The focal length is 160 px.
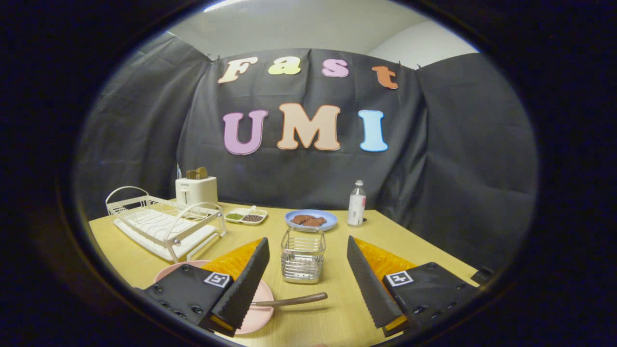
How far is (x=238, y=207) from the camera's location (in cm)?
71.0

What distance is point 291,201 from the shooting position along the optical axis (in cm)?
90.0

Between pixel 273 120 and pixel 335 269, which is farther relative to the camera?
pixel 273 120

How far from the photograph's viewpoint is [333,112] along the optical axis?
0.867 metres

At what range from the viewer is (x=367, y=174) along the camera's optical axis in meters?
0.878

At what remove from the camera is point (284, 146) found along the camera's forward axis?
875 mm

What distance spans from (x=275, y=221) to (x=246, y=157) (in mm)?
513

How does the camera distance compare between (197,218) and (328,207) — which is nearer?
(197,218)

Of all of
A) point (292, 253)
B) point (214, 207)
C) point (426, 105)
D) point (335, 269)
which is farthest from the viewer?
point (426, 105)

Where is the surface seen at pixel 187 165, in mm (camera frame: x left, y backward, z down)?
(880, -851, -115)

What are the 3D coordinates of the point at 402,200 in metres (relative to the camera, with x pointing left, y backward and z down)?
(-0.561, -0.865, 0.150)

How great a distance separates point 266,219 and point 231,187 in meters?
0.450

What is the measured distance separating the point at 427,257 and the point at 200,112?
1479mm

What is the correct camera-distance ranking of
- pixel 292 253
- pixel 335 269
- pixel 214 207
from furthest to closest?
pixel 214 207 → pixel 335 269 → pixel 292 253

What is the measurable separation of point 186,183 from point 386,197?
1.024m

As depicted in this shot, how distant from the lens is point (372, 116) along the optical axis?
867mm

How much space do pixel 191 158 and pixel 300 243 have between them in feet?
3.249

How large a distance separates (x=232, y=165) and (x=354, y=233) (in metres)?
0.799

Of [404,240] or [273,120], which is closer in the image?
[404,240]

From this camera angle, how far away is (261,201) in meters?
0.897

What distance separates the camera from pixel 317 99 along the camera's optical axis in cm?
86.1

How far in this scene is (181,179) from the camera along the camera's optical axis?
1.502ft

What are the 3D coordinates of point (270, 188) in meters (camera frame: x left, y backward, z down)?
(0.241, -0.892, 0.059)
